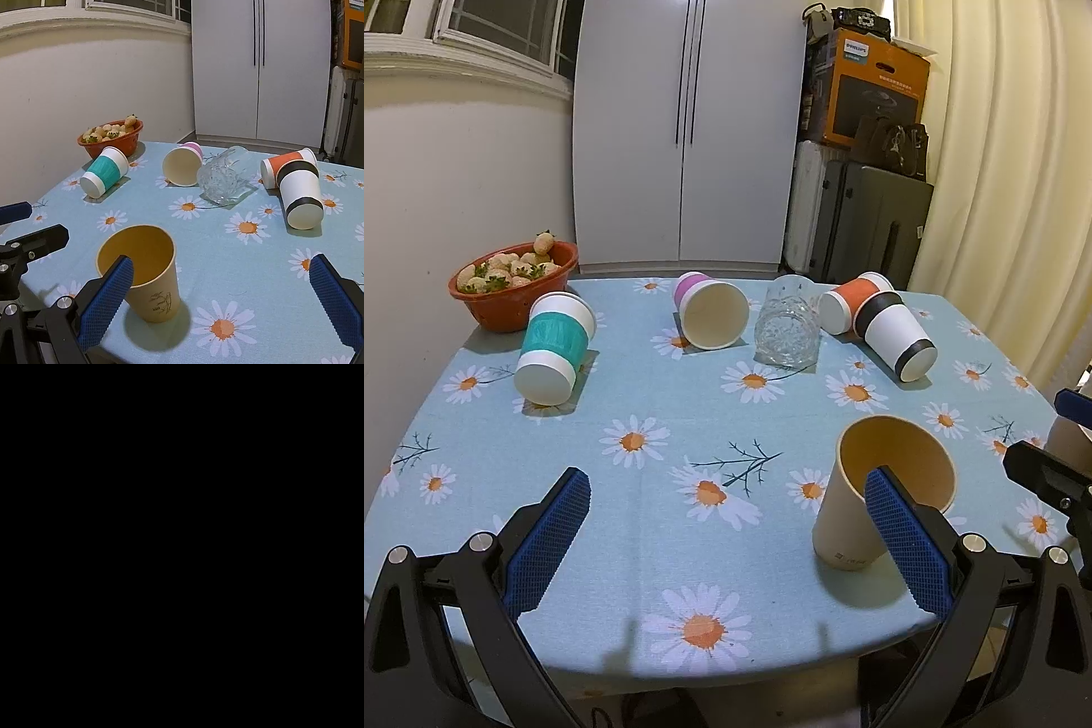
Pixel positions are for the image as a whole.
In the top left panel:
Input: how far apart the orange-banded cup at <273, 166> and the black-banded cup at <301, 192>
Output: From the orange-banded cup at <273, 166> to the black-banded cup at <301, 192> it is 9.1 centimetres.
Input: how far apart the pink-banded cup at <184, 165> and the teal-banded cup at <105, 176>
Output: From the pink-banded cup at <184, 165> to the teal-banded cup at <105, 176> it is 15.3 centimetres.
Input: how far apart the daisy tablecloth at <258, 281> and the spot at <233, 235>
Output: From the daisy tablecloth at <258, 281> to the spot at <233, 235> it is 8.3 centimetres.
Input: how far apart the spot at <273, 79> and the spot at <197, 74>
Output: From the spot at <273, 79> to the spot at <197, 74> it is 57.2 centimetres.
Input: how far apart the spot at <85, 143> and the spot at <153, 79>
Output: From the spot at <85, 143> to the spot at <153, 79> it is 88.4 centimetres.
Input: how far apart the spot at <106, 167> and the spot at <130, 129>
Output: From the spot at <106, 167> to the spot at <130, 129> it is 22.8 centimetres.
